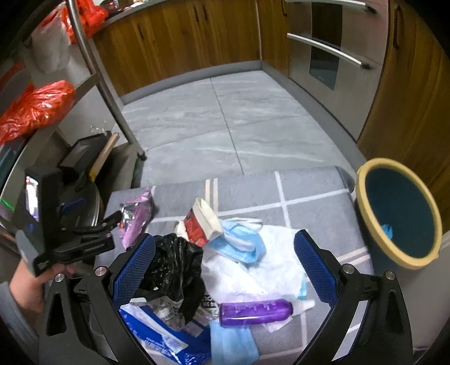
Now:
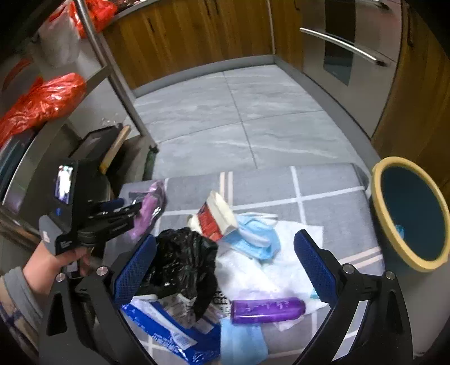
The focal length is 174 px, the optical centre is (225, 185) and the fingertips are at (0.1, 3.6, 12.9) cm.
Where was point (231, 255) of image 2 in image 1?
[217, 259]
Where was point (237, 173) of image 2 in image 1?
[222, 179]
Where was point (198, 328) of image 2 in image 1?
[188, 331]
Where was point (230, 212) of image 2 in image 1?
[215, 218]
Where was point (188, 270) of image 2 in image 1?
[174, 274]
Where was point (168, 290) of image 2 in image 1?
[157, 294]
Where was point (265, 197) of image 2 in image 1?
[250, 202]
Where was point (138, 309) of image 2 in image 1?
[130, 314]
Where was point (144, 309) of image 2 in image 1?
[136, 314]
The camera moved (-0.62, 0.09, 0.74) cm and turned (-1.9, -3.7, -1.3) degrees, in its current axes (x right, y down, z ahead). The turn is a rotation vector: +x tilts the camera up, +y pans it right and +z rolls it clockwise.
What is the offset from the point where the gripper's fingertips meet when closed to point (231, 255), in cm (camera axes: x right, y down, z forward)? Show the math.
Same point in image 1: (217, 259)
Lens distortion: small
Without the rotation = (217, 259) rotated by (1.9, 3.7, 1.3) degrees = (227, 252)
Disparity in x = 227 − 231 = -4 px, too small to triangulate
Estimated depth ≈ 22.1 cm
Right of the camera ≈ 0.8 cm
Down from the camera ≈ 9.4 cm
Offset = (right, down, depth) − fingertips = (0.8, 9.4, 22.1) − (0.1, 3.6, 12.9) = (0.7, 5.8, 9.2) cm
Between the fingers? no
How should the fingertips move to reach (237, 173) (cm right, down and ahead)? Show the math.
Same point in image 1: (222, 179)
Lens distortion: small
Without the rotation = (222, 179) rotated by (1.9, 3.7, 1.3) degrees = (233, 173)
Disparity in x = 233 − 237 = -4 px, too small to triangulate
Estimated depth ≈ 31.8 cm
Right of the camera = (x − centre x) × depth ÷ focal length = (237 − 225) × 31.8 ÷ 174 = 2.2 cm
Down from the camera = (y − centre y) × depth ÷ focal length = (173 − 185) × 31.8 ÷ 174 = -2.2 cm
Offset = (right, down, depth) − fingertips = (2.2, -2.2, 31.8) − (0.1, 3.6, 12.9) = (2.1, -5.8, 18.9) cm
Between the fingers? no
